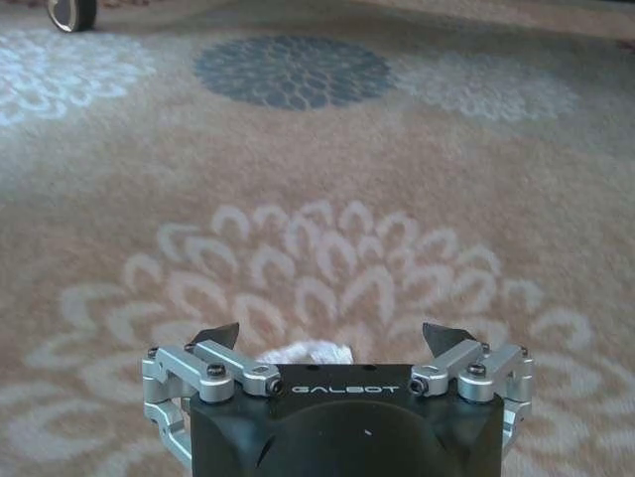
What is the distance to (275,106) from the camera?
586 millimetres

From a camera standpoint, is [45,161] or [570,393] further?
[45,161]

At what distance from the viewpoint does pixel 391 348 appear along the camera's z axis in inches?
11.45

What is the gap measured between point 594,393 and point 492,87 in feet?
1.88

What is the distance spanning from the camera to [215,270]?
0.34 metres

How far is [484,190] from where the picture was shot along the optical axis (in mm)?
449

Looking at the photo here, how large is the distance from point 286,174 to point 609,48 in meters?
0.93

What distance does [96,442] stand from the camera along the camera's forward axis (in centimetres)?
23.3

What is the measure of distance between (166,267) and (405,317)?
0.680 feet

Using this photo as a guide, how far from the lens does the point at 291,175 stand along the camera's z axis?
45.3 cm

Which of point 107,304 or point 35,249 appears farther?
point 35,249

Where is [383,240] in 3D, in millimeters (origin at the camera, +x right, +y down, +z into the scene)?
(69, 0, 377)

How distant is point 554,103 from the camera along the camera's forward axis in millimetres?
644

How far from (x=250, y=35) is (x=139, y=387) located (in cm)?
79.6

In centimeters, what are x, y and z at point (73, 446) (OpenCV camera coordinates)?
(-14.3, 12.3, 23.0)

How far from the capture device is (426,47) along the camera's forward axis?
2.752 ft

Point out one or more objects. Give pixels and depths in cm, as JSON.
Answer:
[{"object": "trash", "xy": [303, 352], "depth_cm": 28.3}, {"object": "floor", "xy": [317, 179], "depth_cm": 44.8}]

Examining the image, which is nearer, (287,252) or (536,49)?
(287,252)
